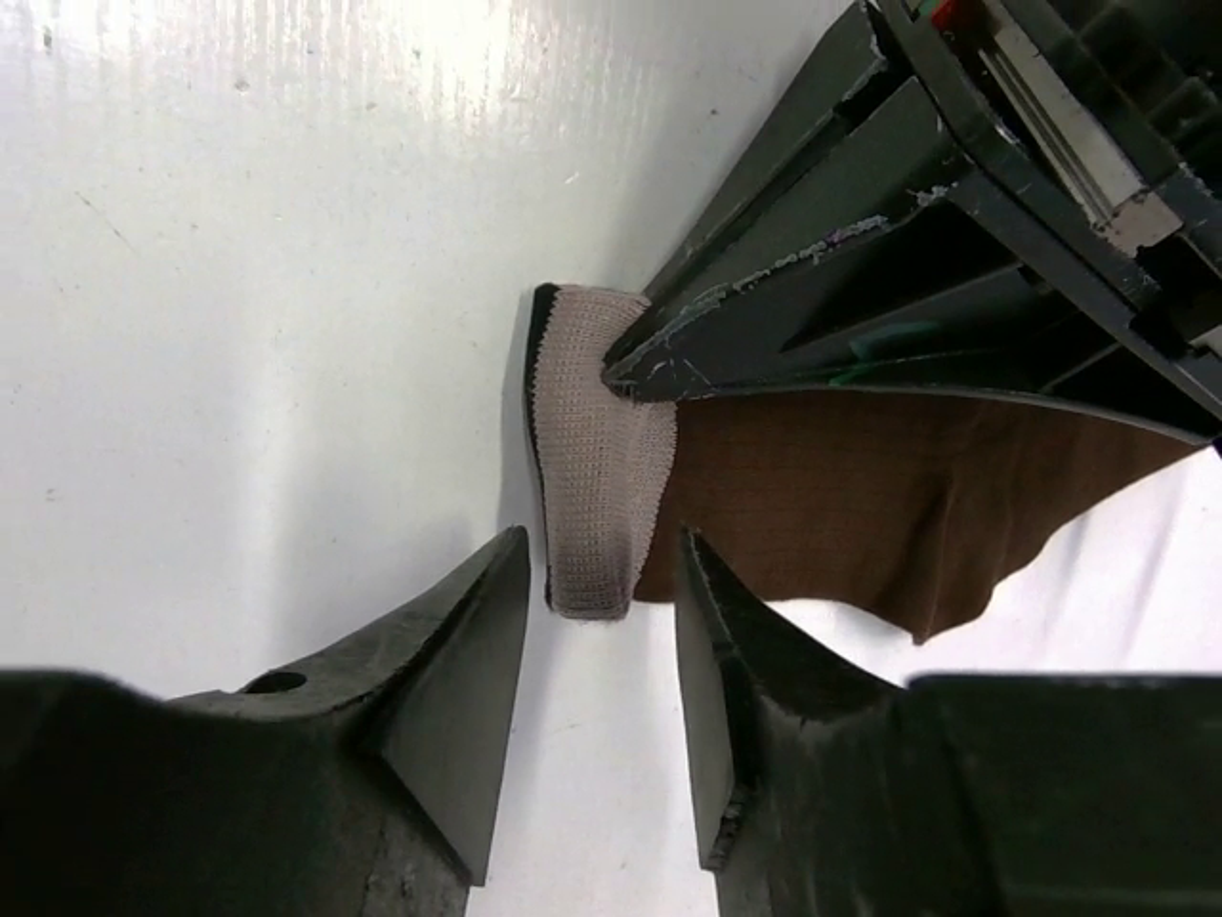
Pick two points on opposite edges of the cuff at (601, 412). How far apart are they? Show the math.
Physical size: about 7.0 cm
Edge pixels: (601, 289), (601, 619)
Apparent size = 619 - 289 = 330 px
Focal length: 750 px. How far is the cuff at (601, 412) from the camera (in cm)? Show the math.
Distance from the camera = focal length * physical size / apparent size = 750 * 7.0 / 330 = 15.9 cm
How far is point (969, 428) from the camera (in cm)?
22.0
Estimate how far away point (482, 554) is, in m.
0.13
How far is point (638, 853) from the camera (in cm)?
22.3
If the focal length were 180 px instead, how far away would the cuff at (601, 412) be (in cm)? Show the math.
Distance from the camera = focal length * physical size / apparent size = 180 * 7.0 / 330 = 3.8 cm
